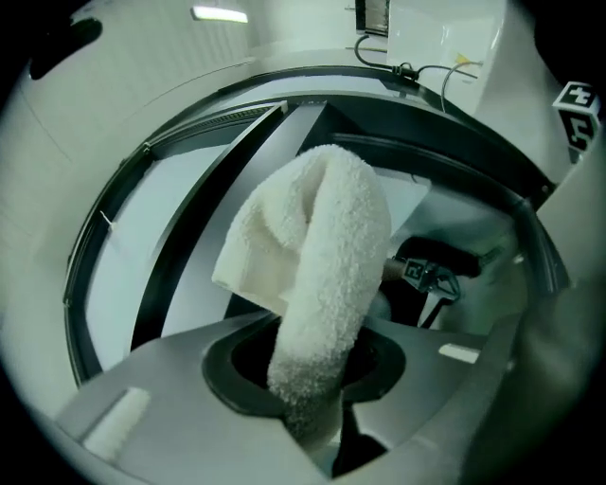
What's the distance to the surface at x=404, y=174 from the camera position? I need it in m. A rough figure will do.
about 0.36 metres
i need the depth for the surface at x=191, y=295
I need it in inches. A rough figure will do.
about 4 inches
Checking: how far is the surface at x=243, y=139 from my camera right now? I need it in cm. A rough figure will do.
about 18 centimetres
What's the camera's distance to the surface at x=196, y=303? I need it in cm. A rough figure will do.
about 9 centimetres
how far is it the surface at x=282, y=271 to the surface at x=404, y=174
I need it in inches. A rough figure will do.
about 19 inches
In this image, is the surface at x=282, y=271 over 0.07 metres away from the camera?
yes
